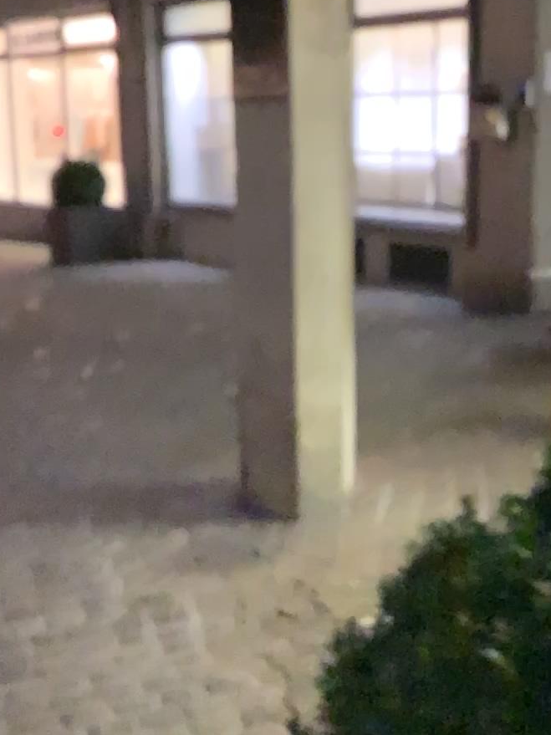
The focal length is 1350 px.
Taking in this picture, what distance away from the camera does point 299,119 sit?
421cm

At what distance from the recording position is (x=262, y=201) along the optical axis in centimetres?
432

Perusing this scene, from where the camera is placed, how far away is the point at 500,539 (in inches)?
47.2

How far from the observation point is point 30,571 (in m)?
3.98

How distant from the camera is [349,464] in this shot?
4.68 metres

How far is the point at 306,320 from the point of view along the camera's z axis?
4299 millimetres
